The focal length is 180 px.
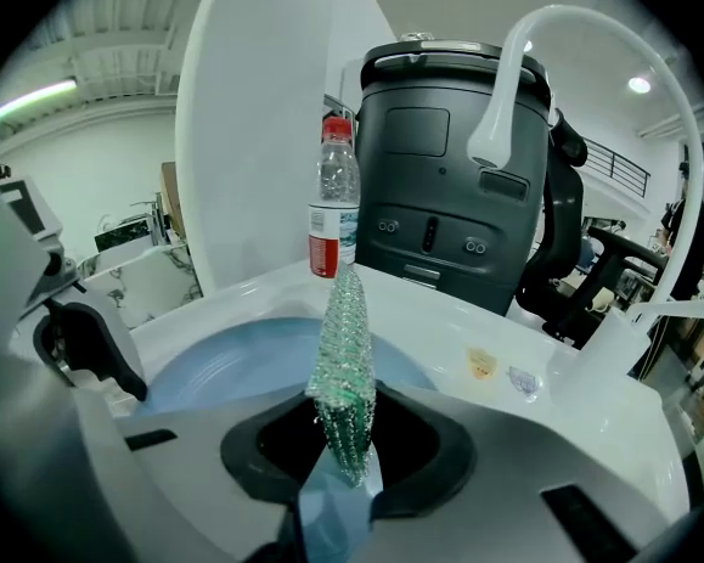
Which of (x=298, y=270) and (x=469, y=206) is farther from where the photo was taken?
(x=469, y=206)

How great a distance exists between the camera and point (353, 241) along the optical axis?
0.236m

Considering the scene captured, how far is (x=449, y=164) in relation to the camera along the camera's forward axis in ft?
1.181

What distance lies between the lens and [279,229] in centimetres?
32.9

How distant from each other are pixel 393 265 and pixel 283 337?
0.394 meters

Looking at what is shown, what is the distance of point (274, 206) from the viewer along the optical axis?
0.994ft

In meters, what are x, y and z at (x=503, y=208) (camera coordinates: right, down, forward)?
(0.354, -0.173, 0.342)

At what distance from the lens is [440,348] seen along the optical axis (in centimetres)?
18.9

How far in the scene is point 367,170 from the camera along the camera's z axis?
1.548ft

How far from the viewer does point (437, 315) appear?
0.225 meters

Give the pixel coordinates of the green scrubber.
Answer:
(345,343)

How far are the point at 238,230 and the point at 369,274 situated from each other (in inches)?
8.88

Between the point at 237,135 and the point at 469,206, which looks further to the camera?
the point at 469,206

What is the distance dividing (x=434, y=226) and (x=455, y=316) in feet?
0.942

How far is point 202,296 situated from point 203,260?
34.2cm

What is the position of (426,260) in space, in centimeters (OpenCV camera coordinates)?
(19.8, -5.6, 47.0)

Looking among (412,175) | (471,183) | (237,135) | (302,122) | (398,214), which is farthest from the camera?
(398,214)

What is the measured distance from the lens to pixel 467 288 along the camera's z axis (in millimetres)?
445
